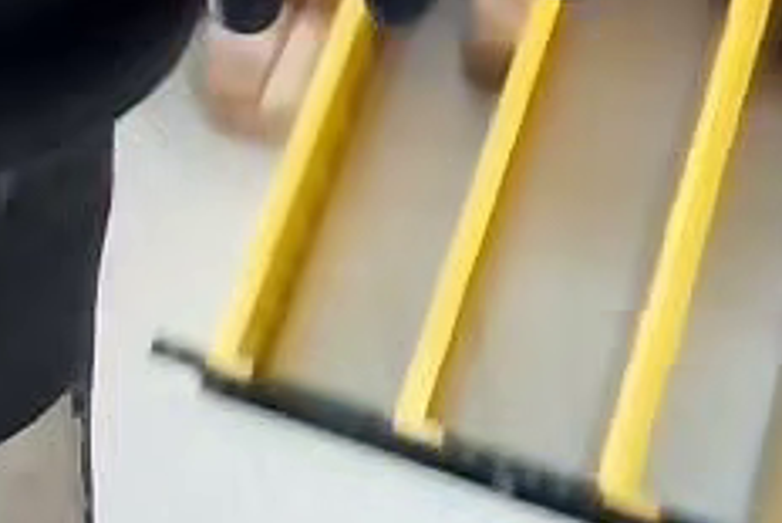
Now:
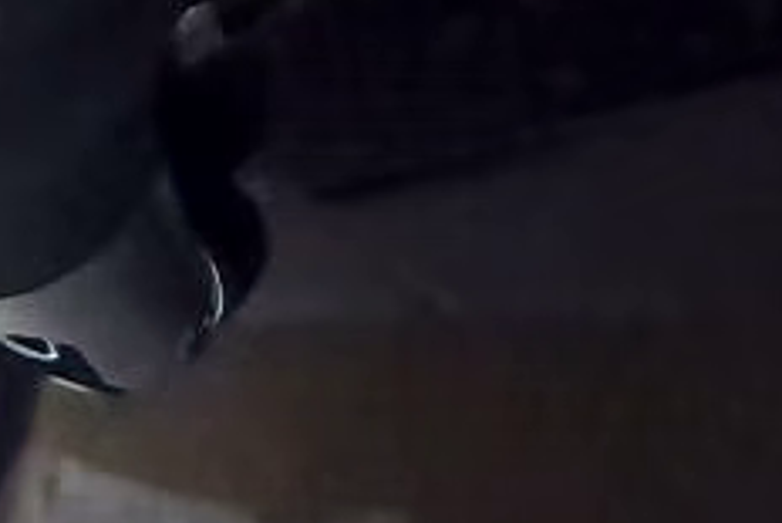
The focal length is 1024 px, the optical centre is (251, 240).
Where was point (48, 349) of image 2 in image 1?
on the gripper
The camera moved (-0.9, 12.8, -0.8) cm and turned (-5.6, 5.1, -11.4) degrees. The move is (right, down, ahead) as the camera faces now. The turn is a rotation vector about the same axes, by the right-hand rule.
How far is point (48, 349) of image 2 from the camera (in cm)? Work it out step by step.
In image 1: it moves with the camera, so can't triangulate
Depth ≈ 9.5 cm
